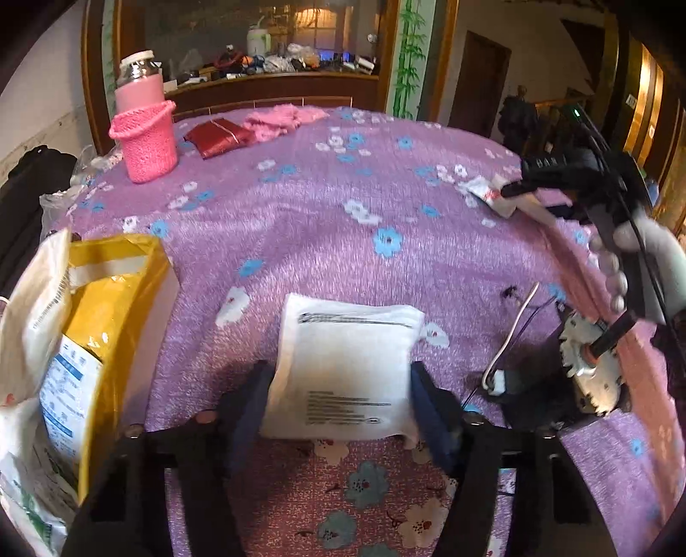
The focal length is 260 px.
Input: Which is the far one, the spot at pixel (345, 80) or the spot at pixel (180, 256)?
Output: spot at pixel (345, 80)
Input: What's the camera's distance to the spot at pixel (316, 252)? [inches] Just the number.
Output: 6.7
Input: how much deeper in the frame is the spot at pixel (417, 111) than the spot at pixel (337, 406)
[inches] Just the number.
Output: 38.8
